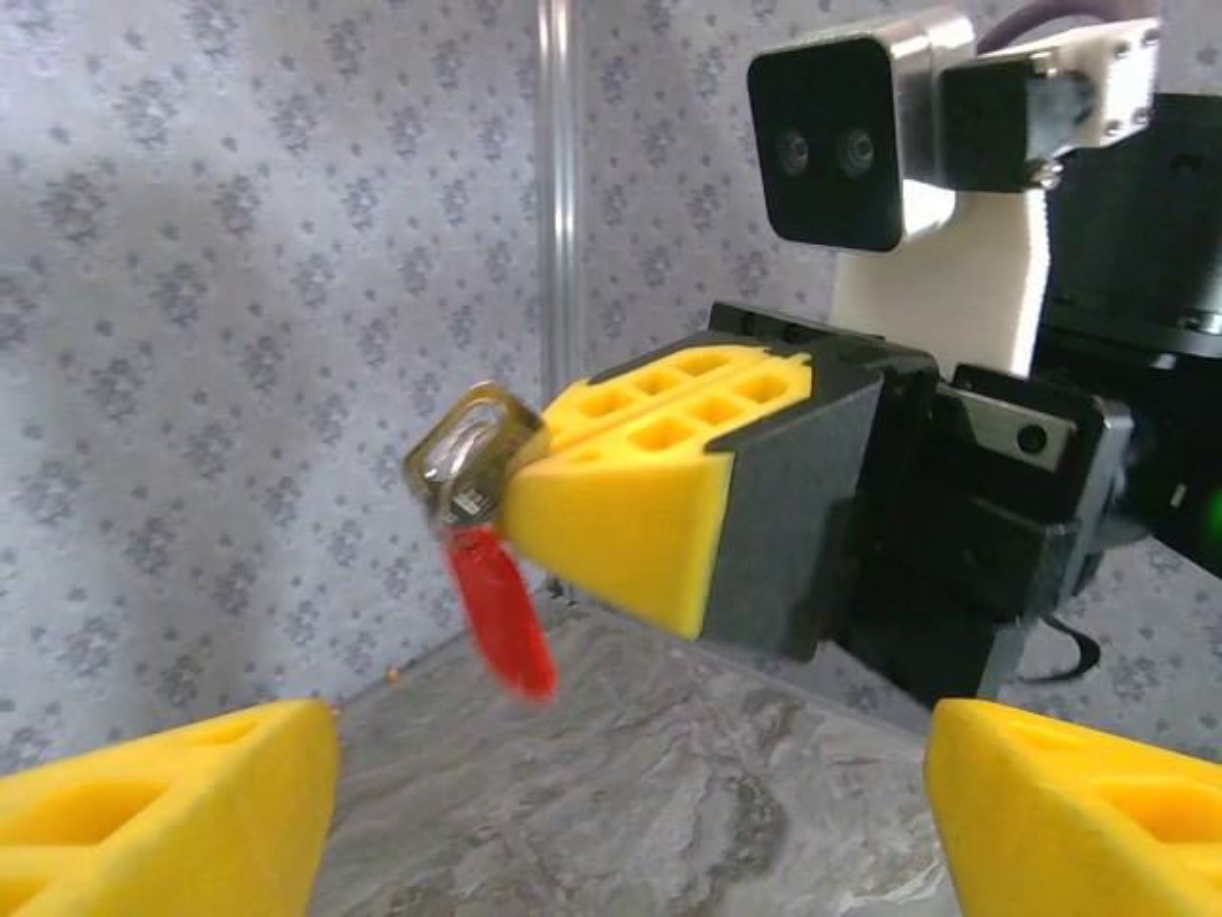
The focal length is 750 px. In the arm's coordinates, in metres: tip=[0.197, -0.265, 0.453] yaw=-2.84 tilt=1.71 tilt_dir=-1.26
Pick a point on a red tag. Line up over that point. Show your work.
Red tag: at (501, 608)
Going straight down, the gripper lands: below the picture
Offset right in the picture ~ -0.024 m
Offset up in the picture ~ 0.046 m
Picture right, in the arm's axes = (cos(yaw), sin(yaw)) = (cos(-2.84), sin(-2.84)) = (-0.955, -0.297)
Picture up, in the arm's axes = (-sin(yaw), cos(yaw)) = (0.297, -0.955)
Move = offset right * picture right + offset up * picture up = -0.024 * (-0.955, -0.297) + 0.046 * (0.297, -0.955) = (0.037, -0.037) m
New position = tip + move = (0.197, -0.265) + (0.037, -0.037) = (0.234, -0.302) m
Length of the move = sqrt(0.037**2 + (-0.037)**2) = 0.052 m
Lined up before moving (within 0.02 m)? 0.052 >= 0.02, so no
